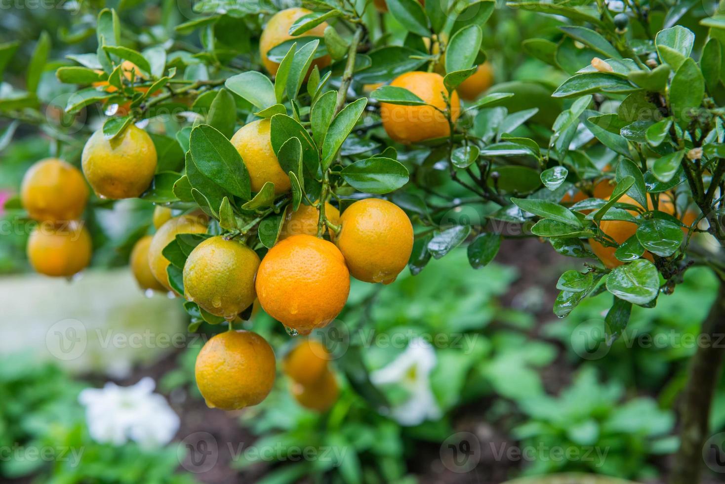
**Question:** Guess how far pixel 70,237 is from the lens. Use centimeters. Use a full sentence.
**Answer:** Pixel 70,237 appears at a camera distance of 62.1 centimeters.

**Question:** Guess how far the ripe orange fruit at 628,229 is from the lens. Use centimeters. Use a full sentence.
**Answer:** The ripe orange fruit at 628,229 appears at a camera distance of 44.9 centimeters.

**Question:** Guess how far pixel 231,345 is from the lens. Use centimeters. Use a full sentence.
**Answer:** Pixel 231,345 appears at a camera distance of 44.3 centimeters.

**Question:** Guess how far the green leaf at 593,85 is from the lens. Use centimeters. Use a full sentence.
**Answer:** The green leaf at 593,85 appears at a camera distance of 39.8 centimeters.

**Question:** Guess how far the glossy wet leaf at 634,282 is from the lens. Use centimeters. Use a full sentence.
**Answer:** The glossy wet leaf at 634,282 appears at a camera distance of 38.8 centimeters.

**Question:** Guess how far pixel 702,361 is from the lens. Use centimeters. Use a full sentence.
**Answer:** Pixel 702,361 appears at a camera distance of 62.7 centimeters.

